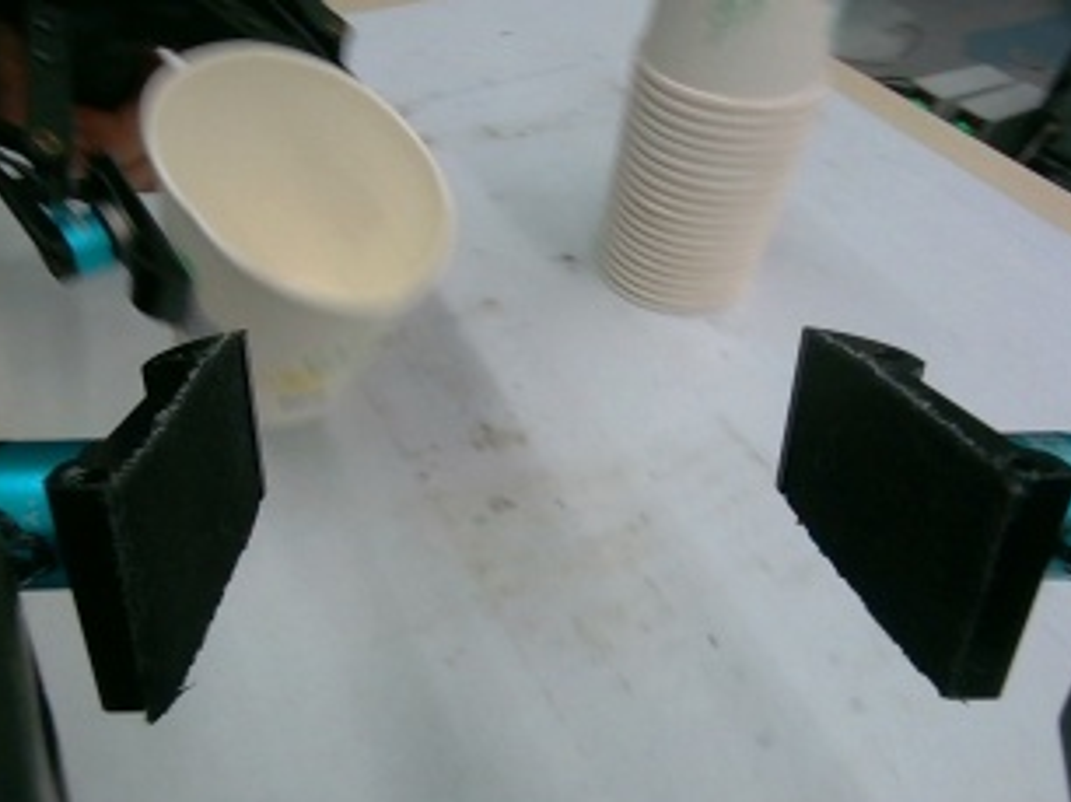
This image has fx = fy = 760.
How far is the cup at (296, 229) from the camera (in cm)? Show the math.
Physical size ≈ 8.1 cm
Edges: (158, 72), (387, 332)
Size in the image = sqrt((387 - 158)^2 + (332 - 72)^2) = 346 px
Depth = focal length * physical size / size in the image = 760 * 8.1 / 346 = 17.8 cm
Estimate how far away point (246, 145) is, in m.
0.191
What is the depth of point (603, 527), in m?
0.268
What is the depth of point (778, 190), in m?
0.307
